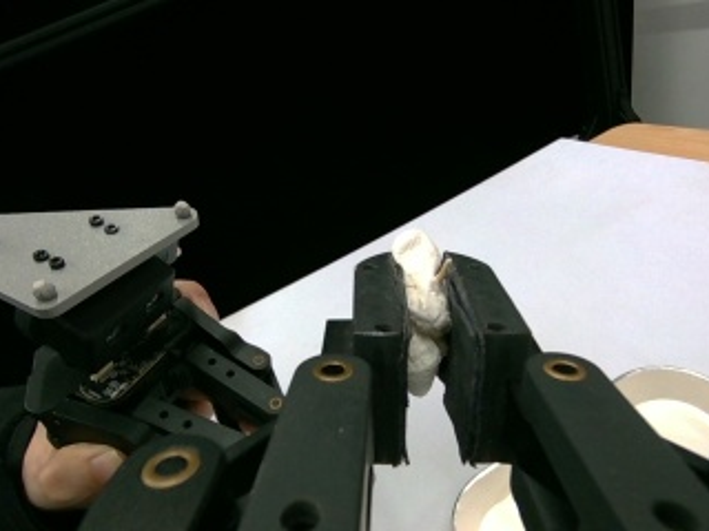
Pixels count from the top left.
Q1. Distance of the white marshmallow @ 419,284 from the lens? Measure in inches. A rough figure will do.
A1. 4 inches.

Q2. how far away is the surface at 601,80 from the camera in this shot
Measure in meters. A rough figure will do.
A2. 1.19 meters.

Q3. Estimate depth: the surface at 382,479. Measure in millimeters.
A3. 283 millimeters.

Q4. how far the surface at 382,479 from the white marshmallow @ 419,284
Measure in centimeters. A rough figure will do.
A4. 21 centimeters.

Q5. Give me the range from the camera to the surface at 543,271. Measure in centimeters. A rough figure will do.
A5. 39 centimeters.

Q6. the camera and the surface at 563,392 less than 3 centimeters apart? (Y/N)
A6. N.

